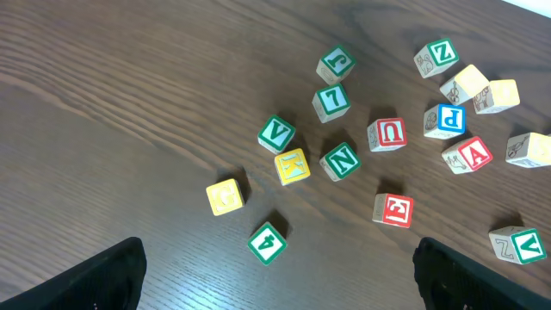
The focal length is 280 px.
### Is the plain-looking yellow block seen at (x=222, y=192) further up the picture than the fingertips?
Yes.

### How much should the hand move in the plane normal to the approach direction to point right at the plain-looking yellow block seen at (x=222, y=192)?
The gripper should go 5.5 centimetres to the left and 8.5 centimetres down.

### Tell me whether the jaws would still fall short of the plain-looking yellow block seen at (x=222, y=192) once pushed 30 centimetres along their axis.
no

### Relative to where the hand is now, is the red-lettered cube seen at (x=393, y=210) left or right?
Looks like right.

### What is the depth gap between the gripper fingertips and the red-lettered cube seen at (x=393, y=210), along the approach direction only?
Around 15.9 centimetres forward.

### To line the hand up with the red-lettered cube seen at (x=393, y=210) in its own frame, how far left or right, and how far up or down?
The sideways and vertical offset from the gripper's axis to the red-lettered cube seen at (x=393, y=210) is 11.8 centimetres to the right and 10.3 centimetres down.

